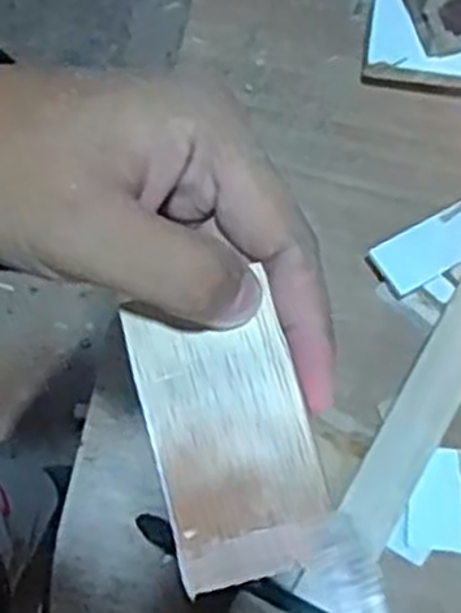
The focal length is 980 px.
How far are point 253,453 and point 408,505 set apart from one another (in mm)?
490

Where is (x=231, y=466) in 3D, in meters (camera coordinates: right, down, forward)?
(0.000, 0.043, 0.262)

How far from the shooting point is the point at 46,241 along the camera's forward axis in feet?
0.799

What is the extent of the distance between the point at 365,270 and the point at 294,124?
14.1 cm

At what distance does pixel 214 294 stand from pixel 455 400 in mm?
533

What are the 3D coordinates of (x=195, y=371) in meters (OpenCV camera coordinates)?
(-0.010, 0.018, 0.268)

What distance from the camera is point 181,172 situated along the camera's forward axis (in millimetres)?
257

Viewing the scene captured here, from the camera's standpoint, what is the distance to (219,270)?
24.3cm

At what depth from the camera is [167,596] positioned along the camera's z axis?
2.287ft

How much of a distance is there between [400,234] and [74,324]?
80.5 centimetres

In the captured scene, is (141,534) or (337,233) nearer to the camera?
(141,534)

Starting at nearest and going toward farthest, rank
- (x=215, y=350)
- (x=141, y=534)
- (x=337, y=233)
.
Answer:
(x=215, y=350) < (x=141, y=534) < (x=337, y=233)

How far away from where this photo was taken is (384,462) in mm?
730

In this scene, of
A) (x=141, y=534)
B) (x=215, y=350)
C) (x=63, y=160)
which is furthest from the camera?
(x=141, y=534)

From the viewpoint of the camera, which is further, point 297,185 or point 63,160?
point 297,185

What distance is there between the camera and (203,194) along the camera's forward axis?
263 millimetres

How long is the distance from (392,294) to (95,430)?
0.830ft

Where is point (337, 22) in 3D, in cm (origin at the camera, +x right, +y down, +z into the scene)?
(9.0, -24.1, 84.9)

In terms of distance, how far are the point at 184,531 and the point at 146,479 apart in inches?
18.11

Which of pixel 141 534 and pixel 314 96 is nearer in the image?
pixel 141 534

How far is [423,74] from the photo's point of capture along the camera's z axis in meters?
0.805

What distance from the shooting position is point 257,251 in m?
0.265

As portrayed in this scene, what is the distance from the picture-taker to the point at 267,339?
0.878 ft
